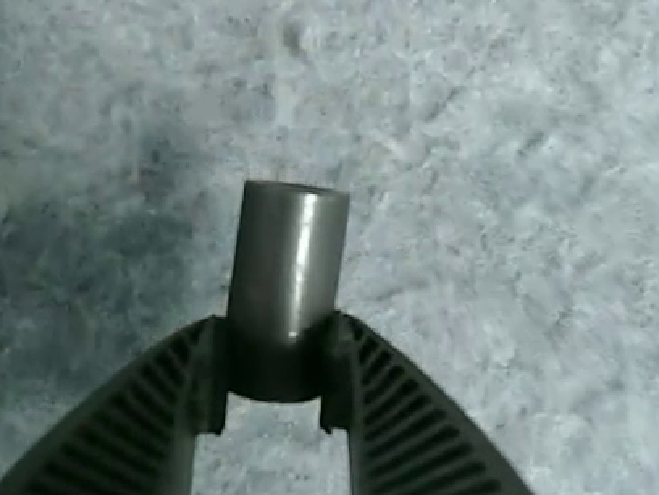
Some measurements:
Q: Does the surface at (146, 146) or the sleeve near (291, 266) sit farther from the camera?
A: the surface at (146, 146)
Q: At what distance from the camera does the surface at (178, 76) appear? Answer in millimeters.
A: 190 mm
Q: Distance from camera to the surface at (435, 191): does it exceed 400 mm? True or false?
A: false
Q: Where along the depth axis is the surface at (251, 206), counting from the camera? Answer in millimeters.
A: 119 mm
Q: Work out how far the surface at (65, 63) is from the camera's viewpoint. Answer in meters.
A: 0.186 m
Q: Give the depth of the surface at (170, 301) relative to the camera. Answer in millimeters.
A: 175 mm
